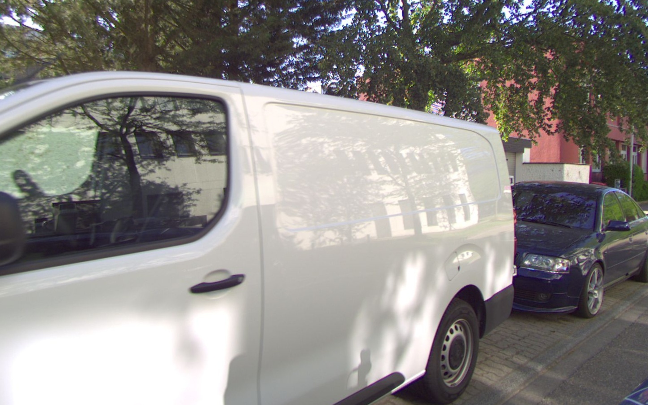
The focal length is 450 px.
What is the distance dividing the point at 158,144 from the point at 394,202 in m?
1.40

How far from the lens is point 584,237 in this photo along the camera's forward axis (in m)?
5.71

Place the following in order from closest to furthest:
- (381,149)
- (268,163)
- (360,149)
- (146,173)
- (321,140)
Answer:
(146,173) < (268,163) < (321,140) < (360,149) < (381,149)

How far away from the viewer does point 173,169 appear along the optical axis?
161 centimetres

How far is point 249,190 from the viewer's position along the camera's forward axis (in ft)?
6.04

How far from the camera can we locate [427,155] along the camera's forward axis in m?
2.83

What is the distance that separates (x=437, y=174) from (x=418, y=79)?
16.5ft

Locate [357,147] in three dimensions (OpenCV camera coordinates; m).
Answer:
(0.18, -0.29, 2.39)

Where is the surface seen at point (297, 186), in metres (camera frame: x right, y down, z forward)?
(-0.12, -0.07, 2.04)

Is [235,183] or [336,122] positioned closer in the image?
[235,183]

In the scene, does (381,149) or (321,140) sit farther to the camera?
(381,149)

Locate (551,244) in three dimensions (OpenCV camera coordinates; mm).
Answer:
(2398, 424, 5024)

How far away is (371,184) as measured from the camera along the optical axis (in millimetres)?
2264

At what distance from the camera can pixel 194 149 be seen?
5.47 feet

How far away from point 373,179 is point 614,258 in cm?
461

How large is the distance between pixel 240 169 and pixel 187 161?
0.23 meters

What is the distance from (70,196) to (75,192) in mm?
65

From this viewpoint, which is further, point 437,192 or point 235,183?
point 437,192

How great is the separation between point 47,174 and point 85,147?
16 centimetres

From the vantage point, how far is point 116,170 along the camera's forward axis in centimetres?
151

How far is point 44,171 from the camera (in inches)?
51.3

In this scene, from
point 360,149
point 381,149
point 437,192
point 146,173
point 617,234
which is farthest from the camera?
point 617,234

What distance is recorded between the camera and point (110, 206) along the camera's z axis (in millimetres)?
1551
